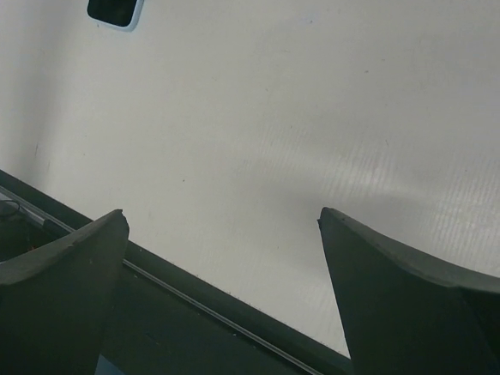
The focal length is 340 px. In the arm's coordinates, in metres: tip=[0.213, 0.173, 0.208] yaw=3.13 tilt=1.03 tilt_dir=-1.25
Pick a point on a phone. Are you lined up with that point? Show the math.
Phone: pixel (116, 1)
Where the gripper would land if lowered vertically: (322, 203)
Error right in the image ~ -0.267 m
Error up in the image ~ 0.272 m
Image right, in the arm's axes = (cos(yaw), sin(yaw)) = (cos(3.13), sin(3.13)) = (-1.000, 0.012)
Image up, in the arm's axes = (-sin(yaw), cos(yaw)) = (-0.012, -1.000)
Move = error right * image right + error up * image up = -0.267 * (-1.000, 0.012) + 0.272 * (-0.012, -1.000) = (0.264, -0.275) m
Target = tip + move = (0.213, 0.173) + (0.264, -0.275) = (0.477, -0.102) m
Length of the move = sqrt(0.264**2 + (-0.275)**2) = 0.381 m
Lined up (within 0.02 m)? 0.381 >= 0.02, so no
